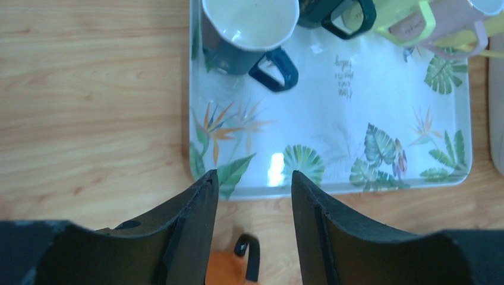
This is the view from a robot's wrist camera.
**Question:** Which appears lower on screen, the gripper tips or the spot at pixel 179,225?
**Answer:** In the picture, the spot at pixel 179,225 appears lower than the gripper tips.

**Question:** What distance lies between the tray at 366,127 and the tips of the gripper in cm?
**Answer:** The tray at 366,127 sits 27.8 centimetres from the gripper's fingertips.

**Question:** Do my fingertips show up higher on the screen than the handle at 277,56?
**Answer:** No.

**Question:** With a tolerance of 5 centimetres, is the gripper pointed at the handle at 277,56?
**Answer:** yes

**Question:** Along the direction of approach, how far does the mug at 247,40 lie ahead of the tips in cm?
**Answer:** For the fingertips to be even with the mug at 247,40, the arm must advance 12.8 centimetres.

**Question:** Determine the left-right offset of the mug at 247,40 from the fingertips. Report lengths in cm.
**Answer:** The off-center distance of the mug at 247,40 from the gripper centerline is 0.7 centimetres to the left.

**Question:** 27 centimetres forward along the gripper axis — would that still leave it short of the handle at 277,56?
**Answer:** no

